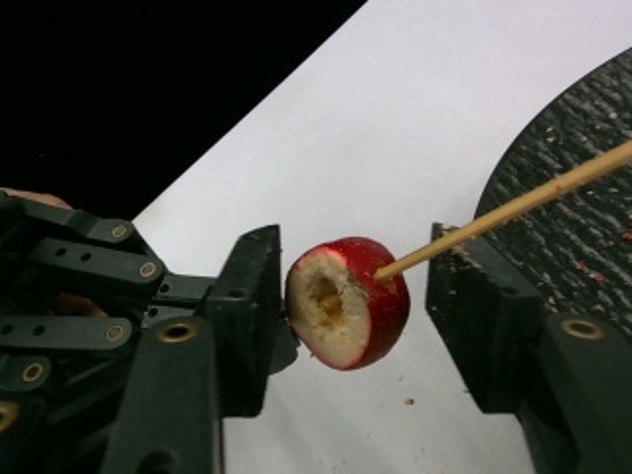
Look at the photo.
<question>Estimate depth: the red fruit slice. It may not be in the frame, in which case answer "can't see it".</question>
<answer>The picture puts the red fruit slice at a depth of 9.5 cm.</answer>
<question>Has the surface at (599, 259) got more than 9 cm of space between it and the camera? Yes or no?</question>
<answer>Yes</answer>
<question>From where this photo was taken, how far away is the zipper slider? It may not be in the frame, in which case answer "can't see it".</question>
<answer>can't see it</answer>
